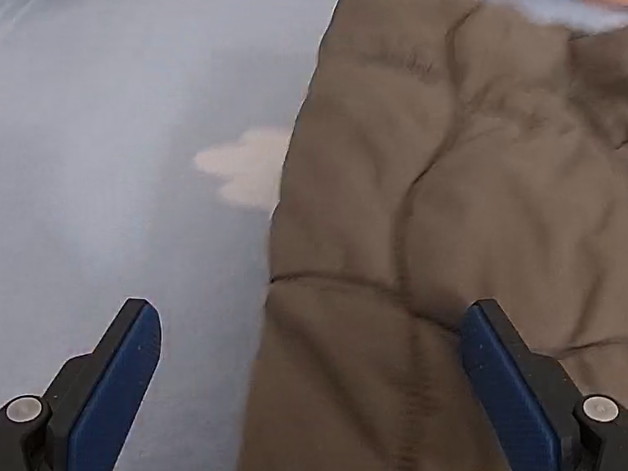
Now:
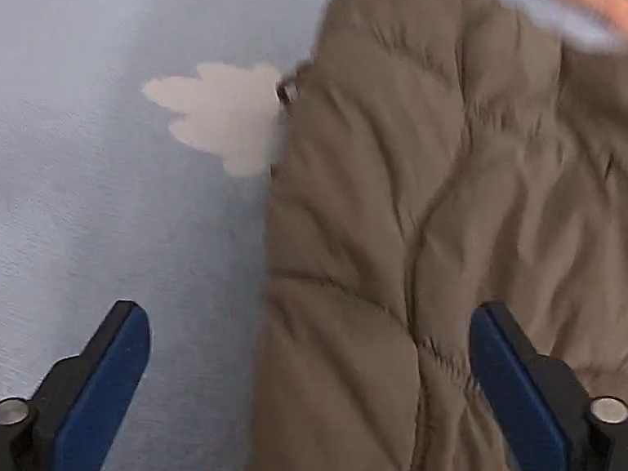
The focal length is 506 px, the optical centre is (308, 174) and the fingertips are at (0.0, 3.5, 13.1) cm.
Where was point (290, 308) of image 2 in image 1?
[274, 304]
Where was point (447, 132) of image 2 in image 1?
[433, 123]
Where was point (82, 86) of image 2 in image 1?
[140, 167]
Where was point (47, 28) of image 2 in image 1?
[108, 122]
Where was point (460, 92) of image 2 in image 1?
[448, 88]
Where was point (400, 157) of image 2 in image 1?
[384, 150]
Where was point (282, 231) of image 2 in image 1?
[276, 244]
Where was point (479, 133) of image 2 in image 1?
[468, 119]
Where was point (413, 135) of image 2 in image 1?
[397, 130]
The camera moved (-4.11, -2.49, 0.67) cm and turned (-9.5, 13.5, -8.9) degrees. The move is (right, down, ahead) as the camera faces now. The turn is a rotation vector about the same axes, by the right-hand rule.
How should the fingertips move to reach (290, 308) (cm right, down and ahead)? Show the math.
Match in image 1: (274, 304)
Lens distortion: small
With the camera's turn undone = (274, 304) rotated by (9.5, -13.5, 8.9) degrees = (139, 205)
Disparity in x = 139 - 290 = -151 px
Pixels from centre = 139 - 308 = -169 px
Depth = (focal length · move right - pixels from centre · move ahead) / disparity = (506 · (-4.11) - (-169) · 0.67) / (-151) = (-2079.66 - (-113.23)) / (-151) = -1966.43 / (-151) = 13.0 cm
Right of the camera = (x - centre x) · depth / focal length = (290 - 308) · 13.0 / 506 = -0.5 cm
Down from the camera = (y - centre y) · depth / focal length = (308 - 174) · 13.0 / 506 = 3.4 cm
From the fingertips = (right, down, depth) - fingertips = (-0.5, 3.4, 13.0) - (0.0, 3.5, 13.1) = (-0.5, -0.1, -0.1) cm
Would closing now pinch that exact spot? yes
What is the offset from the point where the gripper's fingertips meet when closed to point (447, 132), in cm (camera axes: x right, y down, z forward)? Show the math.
Match in image 1: (433, 123)
Lens distortion: small
With the camera's turn undone = (433, 123) rotated by (9.5, -13.5, 8.9) degrees = (326, 50)
Disparity in x = 326 - 447 = -121 px
Pixels from centre = 326 - 308 = 18 px
Depth = (focal length · move right - pixels from centre · move ahead) / disparity = (506 · (-4.11) - 18 · 0.67) / (-121) = (-2079.66 - 12.06) / (-121) = -2091.72 / (-121) = 17.3 cm
Right of the camera ≈ 4.9 cm
Down from the camera ≈ -1.5 cm
From the fingertips = (right, down, depth) - fingertips = (4.9, -1.5, 17.3) - (0.0, 3.5, 13.1) = (4.9, -5.0, 4.2) cm
Would closing now pinch that exact spot? no
